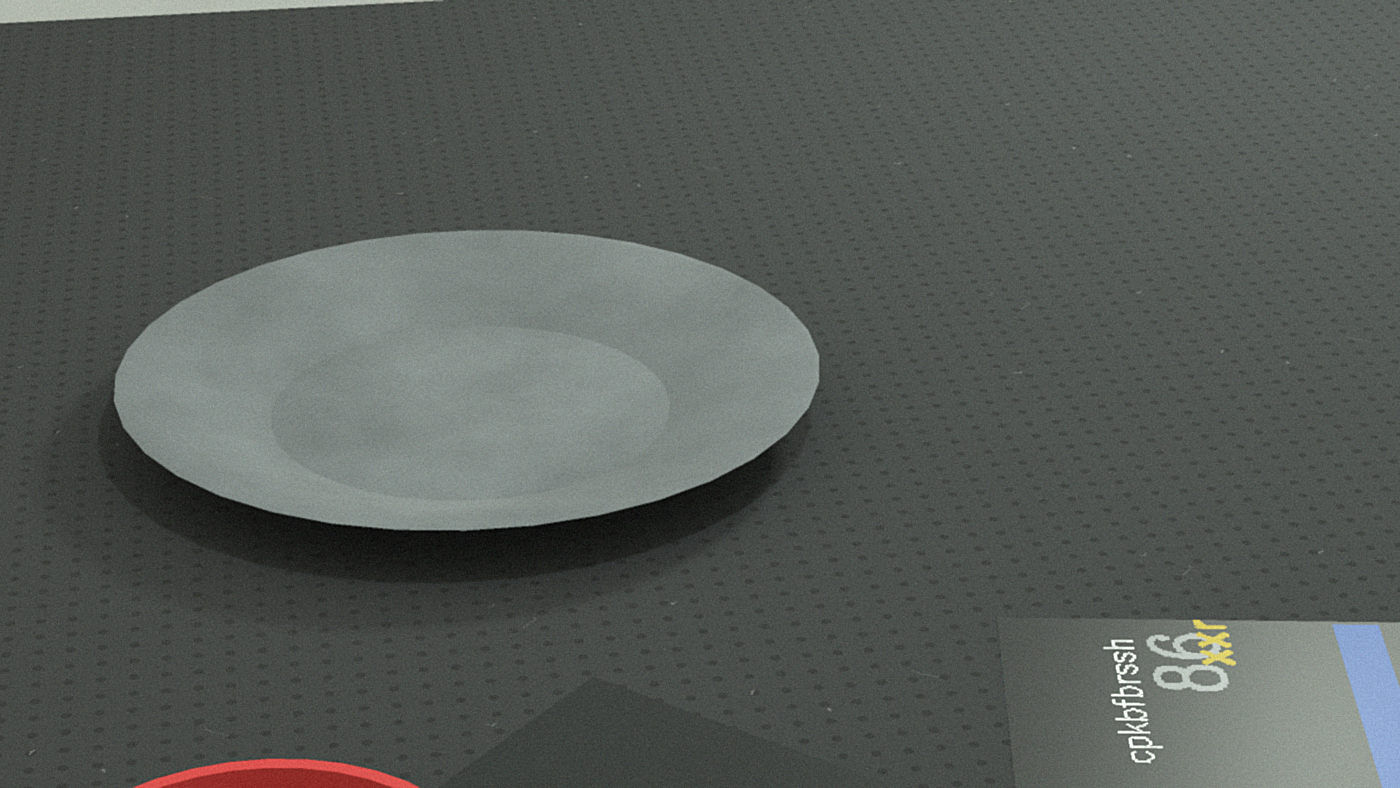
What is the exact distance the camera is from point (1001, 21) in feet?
4.207

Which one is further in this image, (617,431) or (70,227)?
(70,227)

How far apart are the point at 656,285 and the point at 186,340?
153mm

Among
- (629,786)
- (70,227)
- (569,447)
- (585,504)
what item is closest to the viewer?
(629,786)

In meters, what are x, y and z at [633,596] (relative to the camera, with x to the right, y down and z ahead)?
(-0.018, 0.056, 0.843)

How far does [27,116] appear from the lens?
118.5cm

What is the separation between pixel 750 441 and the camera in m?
0.890

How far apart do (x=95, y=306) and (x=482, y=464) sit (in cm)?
18.6

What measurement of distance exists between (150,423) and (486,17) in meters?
0.427

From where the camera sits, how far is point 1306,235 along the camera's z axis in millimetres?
1072

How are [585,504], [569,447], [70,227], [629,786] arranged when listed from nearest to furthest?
[629,786], [585,504], [569,447], [70,227]

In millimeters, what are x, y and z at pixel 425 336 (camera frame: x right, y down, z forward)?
(-88, -19, 989)

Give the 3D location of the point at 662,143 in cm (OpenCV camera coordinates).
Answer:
(-1.4, -9.4, 115.6)

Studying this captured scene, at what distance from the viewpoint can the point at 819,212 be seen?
1.093 metres

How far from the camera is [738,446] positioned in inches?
35.00

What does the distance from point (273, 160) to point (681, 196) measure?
0.513ft

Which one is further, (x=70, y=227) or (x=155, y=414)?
(x=70, y=227)

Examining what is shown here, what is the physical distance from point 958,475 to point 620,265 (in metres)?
0.160

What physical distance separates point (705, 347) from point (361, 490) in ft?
0.431

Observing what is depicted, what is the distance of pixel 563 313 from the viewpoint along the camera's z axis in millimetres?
997

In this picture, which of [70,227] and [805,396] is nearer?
[805,396]

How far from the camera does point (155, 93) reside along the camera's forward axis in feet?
3.962

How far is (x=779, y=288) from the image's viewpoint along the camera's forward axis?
3.388 feet
